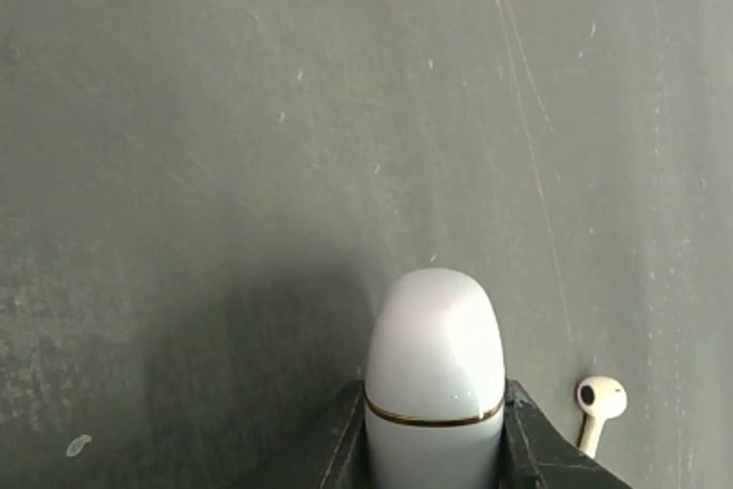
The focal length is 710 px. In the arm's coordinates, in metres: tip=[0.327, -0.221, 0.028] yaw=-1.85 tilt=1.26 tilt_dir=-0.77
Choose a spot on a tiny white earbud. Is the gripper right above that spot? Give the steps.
Tiny white earbud: at (603, 399)
Where the gripper would land: (373, 399)
Gap right in the picture: about 0.112 m
Gap up in the picture: about 0.000 m
Picture right, in the arm's axes = (cos(yaw), sin(yaw)) = (cos(-1.85), sin(-1.85)) = (-0.276, -0.961)
Picture up, in the arm's axes = (-sin(yaw), cos(yaw)) = (0.961, -0.276)
Move = gap right * picture right + gap up * picture up = 0.112 * (-0.276, -0.961) + 0.000 * (0.961, -0.276) = (-0.031, -0.108) m
New position = tip + move = (0.327, -0.221) + (-0.031, -0.108) = (0.296, -0.329) m
Distance to move = sqrt((-0.031)^2 + (-0.108)^2) = 0.112 m
Lined up (within 0.02 m)? 0.112 >= 0.02, so no
